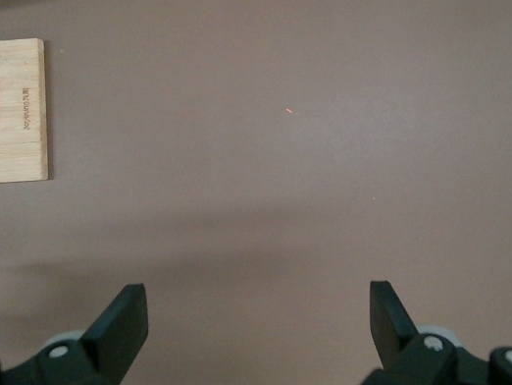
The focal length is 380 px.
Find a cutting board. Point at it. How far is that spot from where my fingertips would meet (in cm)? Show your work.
Where the fingertips would meet: at (258, 289), depth: about 16.4 cm
Cutting board: at (8, 151), depth: about 62.6 cm
Forward = object depth - fingertip depth = 62.6 - 16.4 = 46.2 cm
Right of the fingertips: about -44.9 cm
Down from the fingertips: about -5.8 cm
Straight-line distance = sqrt(forward^2 + right^2 + down^2) = sqrt(46.2^2 + (-44.9)^2 + (-5.8)^2) = 64.7 cm
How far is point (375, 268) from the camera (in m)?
0.60
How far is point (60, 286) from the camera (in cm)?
62.4
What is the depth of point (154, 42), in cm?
63.8
